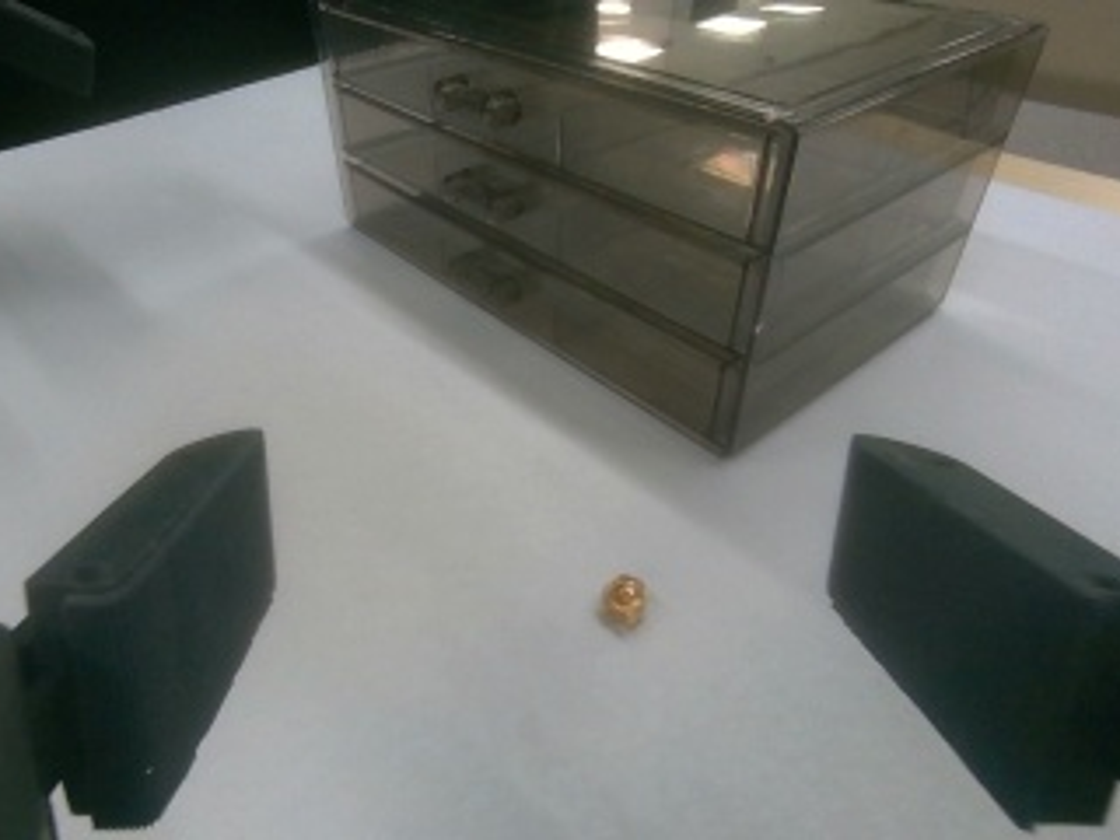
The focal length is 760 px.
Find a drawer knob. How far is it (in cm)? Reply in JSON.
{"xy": [495, 106], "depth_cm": 25.3}
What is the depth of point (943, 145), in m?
0.227
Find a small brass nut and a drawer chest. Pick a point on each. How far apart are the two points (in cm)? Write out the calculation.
Small brass nut: at (624, 596), depth ≈ 19.6 cm
Drawer chest: at (680, 173), depth ≈ 20.6 cm
Difference in the image plane ≈ 11.4 cm
Depth difference = 20.6 − 19.6 = 1.0 cm
Straight-line distance = √(difference in the image plane² + depth difference²) = √(11.4² + 1.0²) = 11.4 cm
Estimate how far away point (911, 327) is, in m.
0.282
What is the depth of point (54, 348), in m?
0.312
